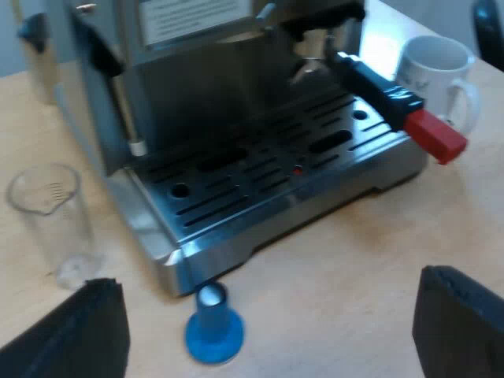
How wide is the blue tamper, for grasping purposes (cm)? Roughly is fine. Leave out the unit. 5
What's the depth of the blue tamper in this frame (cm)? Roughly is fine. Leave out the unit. 38
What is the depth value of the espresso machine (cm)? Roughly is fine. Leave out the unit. 50
